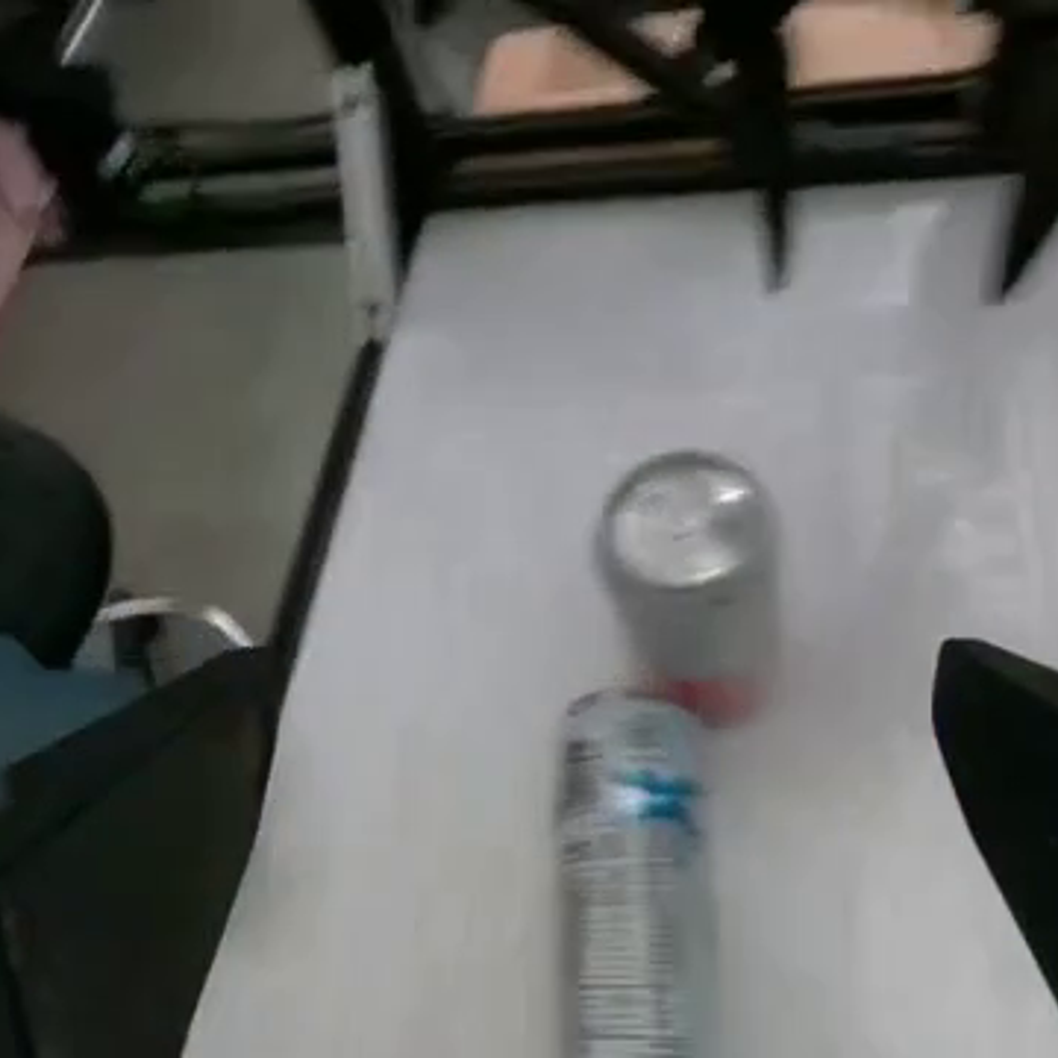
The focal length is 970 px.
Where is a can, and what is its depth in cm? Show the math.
Location: (686, 527)
Opposite edges: (608, 593), (775, 585)
Apparent span = sqrt((775 - 608)^2 + (593 - 585)^2) = 167 px
Physical span: about 5.7 cm
Depth = focal length * physical span / apparent span = 970 * 5.7 / 167 = 33.1 cm
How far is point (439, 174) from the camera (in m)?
0.63
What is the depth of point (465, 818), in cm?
42.3
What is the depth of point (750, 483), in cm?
33.1
